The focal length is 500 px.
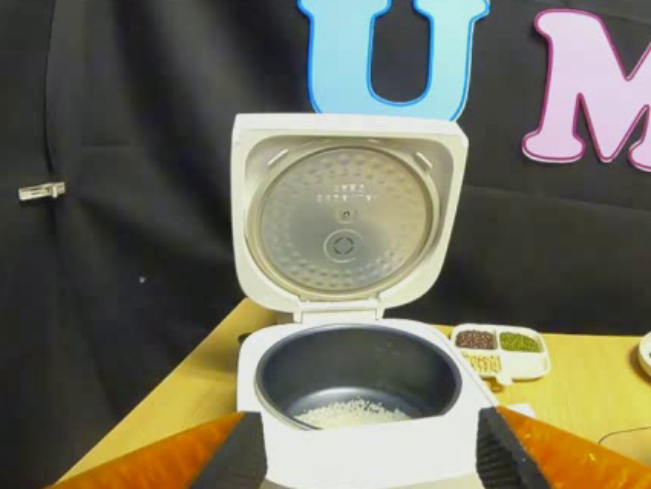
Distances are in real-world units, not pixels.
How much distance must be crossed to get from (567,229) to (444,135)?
481 millimetres

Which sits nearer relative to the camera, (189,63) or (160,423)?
(160,423)

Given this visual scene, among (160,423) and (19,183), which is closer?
(160,423)

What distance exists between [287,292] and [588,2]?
72.1 cm

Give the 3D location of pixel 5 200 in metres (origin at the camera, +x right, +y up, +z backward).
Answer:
(-0.597, 0.075, -0.767)

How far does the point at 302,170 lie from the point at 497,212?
0.49 metres

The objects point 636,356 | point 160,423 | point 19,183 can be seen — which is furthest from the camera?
point 19,183

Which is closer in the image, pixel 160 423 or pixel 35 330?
pixel 160 423

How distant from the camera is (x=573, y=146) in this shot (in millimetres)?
763

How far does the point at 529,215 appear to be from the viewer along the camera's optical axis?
2.691ft

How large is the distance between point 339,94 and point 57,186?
59.0 centimetres

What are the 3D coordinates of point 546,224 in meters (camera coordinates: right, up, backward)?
(0.395, 0.034, -0.816)

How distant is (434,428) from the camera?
342 millimetres

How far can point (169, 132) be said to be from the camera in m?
0.88

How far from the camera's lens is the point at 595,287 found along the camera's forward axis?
826 millimetres

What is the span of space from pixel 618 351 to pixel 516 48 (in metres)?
0.62

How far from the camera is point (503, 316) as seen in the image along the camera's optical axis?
902 mm

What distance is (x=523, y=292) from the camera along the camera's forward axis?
87.4 cm

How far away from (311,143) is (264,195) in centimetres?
7.8

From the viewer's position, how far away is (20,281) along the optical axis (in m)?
0.83

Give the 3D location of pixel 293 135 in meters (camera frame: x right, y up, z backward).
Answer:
(-0.031, 0.114, -0.445)

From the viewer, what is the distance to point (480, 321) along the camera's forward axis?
36.07 inches

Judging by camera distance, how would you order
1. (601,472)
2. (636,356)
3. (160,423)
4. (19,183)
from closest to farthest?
(601,472)
(160,423)
(636,356)
(19,183)
